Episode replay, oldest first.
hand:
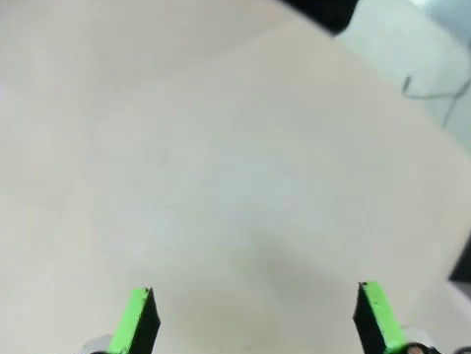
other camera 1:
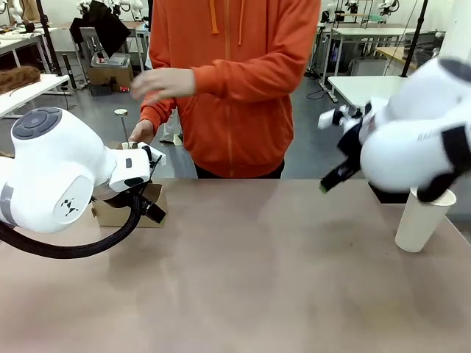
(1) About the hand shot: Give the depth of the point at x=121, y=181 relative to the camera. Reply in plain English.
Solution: It's roughly 327 mm from the lens.
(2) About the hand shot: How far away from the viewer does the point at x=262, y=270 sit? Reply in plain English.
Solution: Approximately 323 mm.
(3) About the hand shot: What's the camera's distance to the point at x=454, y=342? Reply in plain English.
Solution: That's 320 mm.
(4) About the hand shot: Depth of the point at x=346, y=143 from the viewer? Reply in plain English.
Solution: Approximately 345 mm.
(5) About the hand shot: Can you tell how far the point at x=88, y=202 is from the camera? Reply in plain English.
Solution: Looks like 323 mm.
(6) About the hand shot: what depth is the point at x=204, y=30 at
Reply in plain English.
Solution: The depth is 355 mm.
